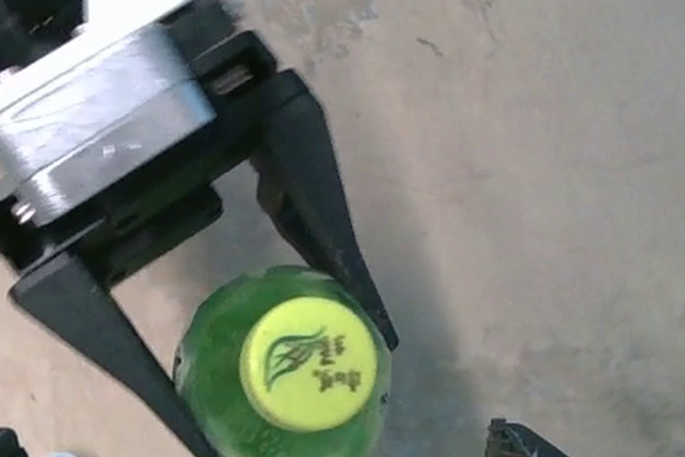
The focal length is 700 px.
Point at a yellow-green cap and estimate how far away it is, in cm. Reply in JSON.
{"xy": [310, 349], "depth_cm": 15.4}
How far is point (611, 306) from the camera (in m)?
0.440
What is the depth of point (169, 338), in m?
0.378
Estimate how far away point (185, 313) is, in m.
0.387
